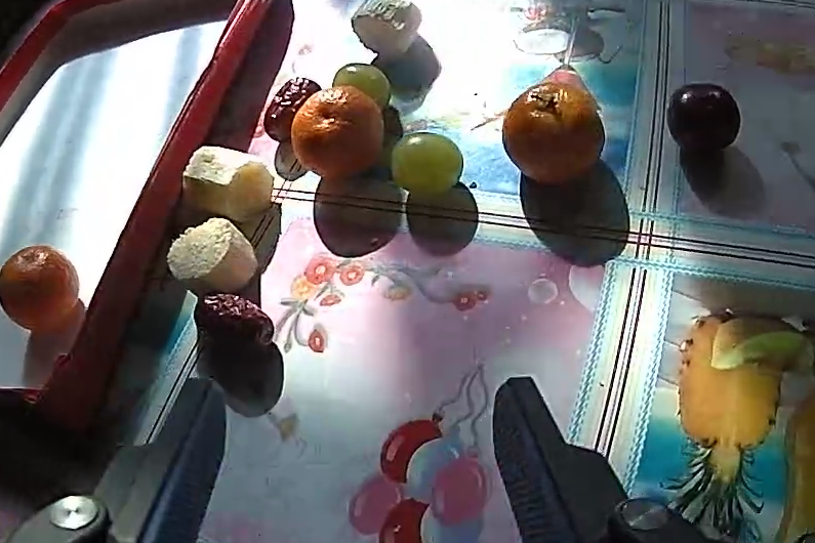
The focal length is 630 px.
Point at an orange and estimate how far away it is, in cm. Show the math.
Location: (337, 122)
Opposite edges: (292, 131), (383, 131)
Span in the image = 383 − 292 = 91 px
True span ≈ 3.5 cm
Depth = focal length × true span / span in the image = 630 × 3.5 / 91 = 24.2 cm
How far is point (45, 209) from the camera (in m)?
0.308
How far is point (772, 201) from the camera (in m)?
0.186
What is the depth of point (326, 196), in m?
0.253
